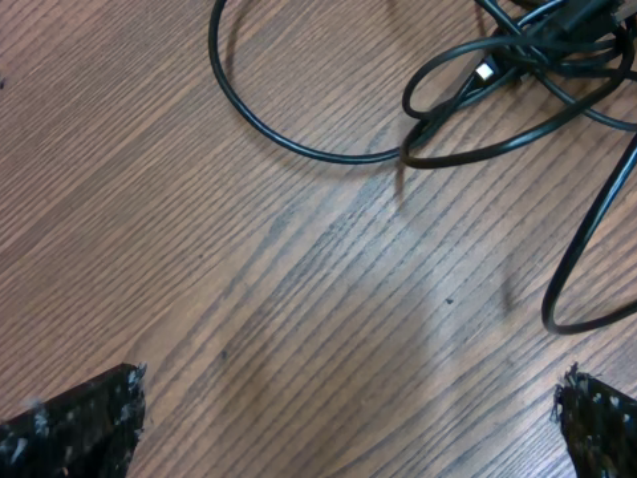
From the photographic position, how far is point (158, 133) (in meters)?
0.263

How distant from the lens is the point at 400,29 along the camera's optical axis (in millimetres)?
250

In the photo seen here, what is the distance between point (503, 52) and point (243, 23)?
0.503 feet

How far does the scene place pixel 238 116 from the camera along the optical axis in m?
0.257

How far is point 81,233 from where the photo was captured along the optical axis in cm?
26.1

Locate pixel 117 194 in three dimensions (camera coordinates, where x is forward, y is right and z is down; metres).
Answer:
(0.261, -0.116, -0.026)

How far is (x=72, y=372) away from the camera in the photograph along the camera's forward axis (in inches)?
9.85

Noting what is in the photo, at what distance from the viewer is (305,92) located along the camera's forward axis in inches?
9.96

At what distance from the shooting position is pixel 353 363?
22.8 cm

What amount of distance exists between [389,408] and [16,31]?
1.049ft

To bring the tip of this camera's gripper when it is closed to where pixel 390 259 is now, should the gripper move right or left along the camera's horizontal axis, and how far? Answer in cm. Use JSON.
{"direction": "right", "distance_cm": 3.2}

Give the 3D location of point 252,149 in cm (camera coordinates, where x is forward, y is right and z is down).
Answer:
(25.3, -3.7, -5.1)

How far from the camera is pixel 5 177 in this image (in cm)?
27.3

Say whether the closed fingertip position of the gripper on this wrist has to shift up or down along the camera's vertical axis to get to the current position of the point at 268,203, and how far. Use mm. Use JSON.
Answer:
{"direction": "up", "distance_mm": 54}

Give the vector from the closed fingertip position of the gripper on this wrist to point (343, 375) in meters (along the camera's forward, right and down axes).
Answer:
(0.133, 0.005, 0.038)

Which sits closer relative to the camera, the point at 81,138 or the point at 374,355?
the point at 374,355

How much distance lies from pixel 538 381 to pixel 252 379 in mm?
150

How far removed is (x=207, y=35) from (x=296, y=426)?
232mm

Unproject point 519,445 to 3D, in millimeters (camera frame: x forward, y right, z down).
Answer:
(210, 103, 106)

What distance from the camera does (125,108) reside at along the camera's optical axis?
26.8cm

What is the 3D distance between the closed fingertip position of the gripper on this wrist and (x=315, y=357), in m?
0.140

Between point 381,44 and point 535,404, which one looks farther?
point 381,44

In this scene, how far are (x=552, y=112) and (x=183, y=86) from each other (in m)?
0.215

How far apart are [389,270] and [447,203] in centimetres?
4.9

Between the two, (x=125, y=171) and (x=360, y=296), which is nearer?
(x=360, y=296)
